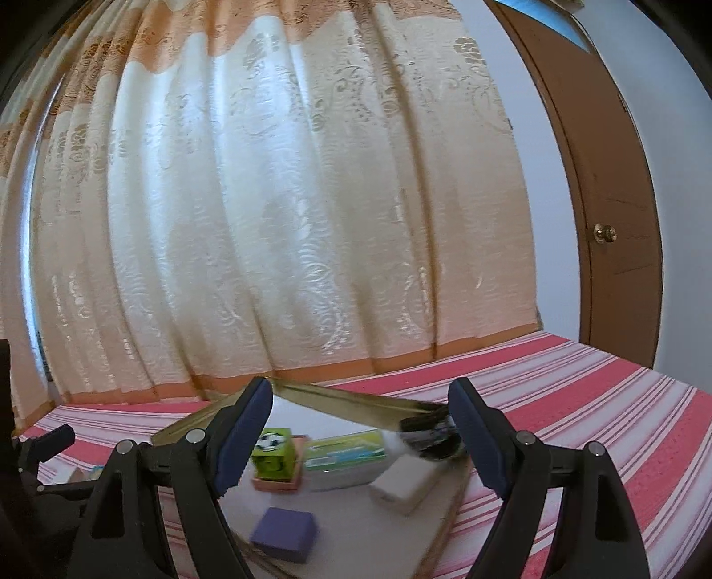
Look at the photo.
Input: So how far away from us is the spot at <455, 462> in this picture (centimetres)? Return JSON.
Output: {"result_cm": 20.2}
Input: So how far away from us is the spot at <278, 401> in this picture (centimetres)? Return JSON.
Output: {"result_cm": 35.8}
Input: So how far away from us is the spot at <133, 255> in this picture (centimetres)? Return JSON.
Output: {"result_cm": 32.1}
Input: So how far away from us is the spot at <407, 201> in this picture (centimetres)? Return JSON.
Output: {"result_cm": 39.2}
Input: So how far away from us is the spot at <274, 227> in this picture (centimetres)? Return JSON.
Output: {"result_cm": 37.8}
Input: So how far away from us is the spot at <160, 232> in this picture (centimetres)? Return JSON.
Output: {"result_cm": 37.9}
